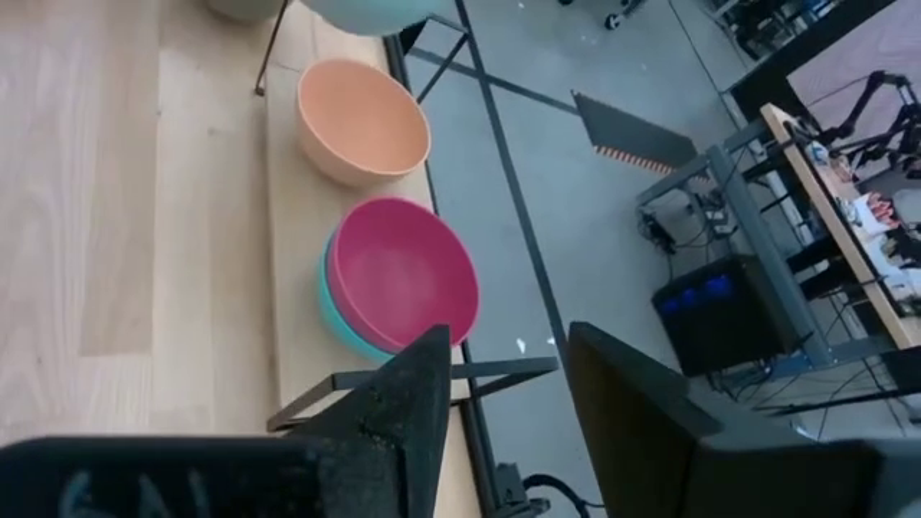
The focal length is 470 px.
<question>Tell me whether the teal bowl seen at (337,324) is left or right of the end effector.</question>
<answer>Hmm, left.</answer>
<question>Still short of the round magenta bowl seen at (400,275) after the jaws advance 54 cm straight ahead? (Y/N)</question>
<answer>N</answer>
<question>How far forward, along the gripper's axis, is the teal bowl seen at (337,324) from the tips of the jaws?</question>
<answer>0.248 m ahead.</answer>
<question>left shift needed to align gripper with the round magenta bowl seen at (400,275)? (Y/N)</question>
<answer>Y</answer>
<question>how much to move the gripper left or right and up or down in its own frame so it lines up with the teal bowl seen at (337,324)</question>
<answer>It's 0.115 m left and 0.129 m down in the gripper's frame.</answer>
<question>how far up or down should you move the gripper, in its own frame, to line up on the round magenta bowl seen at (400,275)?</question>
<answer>The gripper should go 0.118 m down.</answer>
